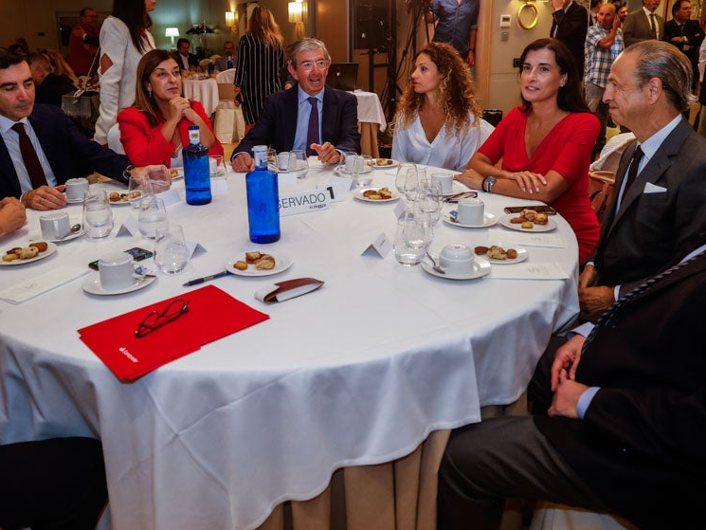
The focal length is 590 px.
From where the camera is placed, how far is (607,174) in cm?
362

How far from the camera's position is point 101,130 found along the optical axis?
3917mm

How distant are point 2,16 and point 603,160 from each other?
792 inches

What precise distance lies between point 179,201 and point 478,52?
6444mm

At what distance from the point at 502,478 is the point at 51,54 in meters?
6.61

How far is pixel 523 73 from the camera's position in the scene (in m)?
2.72

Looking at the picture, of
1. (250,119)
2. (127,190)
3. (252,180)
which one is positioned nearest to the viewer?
(252,180)

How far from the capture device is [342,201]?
2.31m

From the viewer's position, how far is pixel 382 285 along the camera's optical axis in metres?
1.49

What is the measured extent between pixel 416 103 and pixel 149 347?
102 inches

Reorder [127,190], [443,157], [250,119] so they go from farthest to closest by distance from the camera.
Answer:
[250,119]
[443,157]
[127,190]

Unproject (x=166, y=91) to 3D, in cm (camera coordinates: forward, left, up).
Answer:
(312, 103, 95)

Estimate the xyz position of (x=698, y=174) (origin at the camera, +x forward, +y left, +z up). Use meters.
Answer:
(1.85, -1.04, 0.28)

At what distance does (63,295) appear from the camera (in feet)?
4.72

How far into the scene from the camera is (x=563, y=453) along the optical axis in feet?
4.25

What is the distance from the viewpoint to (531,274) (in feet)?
5.12

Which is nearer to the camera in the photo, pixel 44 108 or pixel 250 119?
pixel 44 108

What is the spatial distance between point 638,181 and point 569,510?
1.12 meters

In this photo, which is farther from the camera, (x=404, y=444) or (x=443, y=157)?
(x=443, y=157)

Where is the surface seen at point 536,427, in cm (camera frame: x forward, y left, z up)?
(137, -41, -36)

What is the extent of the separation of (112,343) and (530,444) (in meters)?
0.92

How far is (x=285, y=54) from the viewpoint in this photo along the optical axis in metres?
7.42

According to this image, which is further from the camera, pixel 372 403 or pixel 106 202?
pixel 106 202
